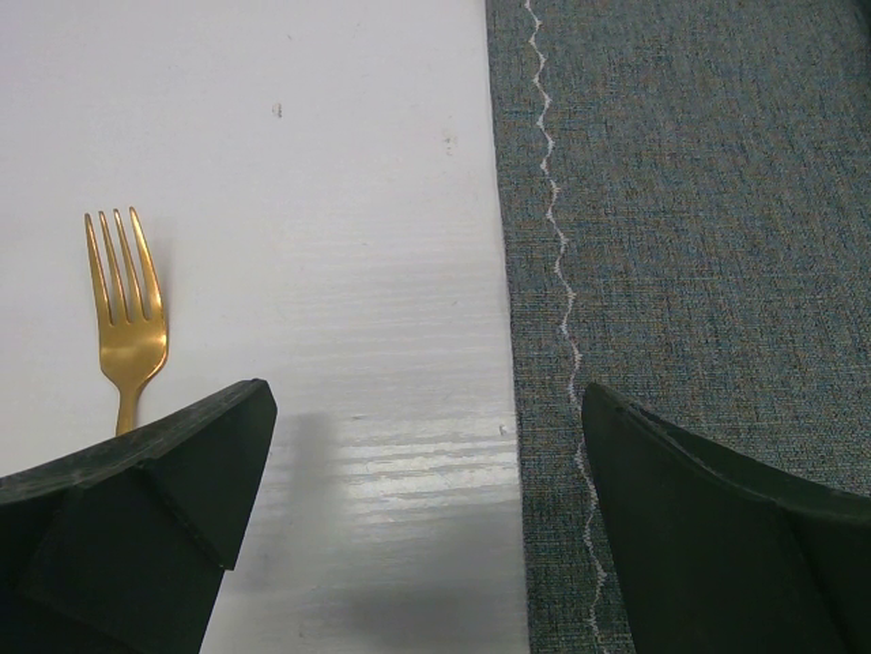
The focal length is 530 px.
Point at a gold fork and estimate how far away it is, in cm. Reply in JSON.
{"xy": [134, 337], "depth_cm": 18.8}
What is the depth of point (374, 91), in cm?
22.7
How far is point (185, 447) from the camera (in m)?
0.102
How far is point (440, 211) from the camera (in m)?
0.206
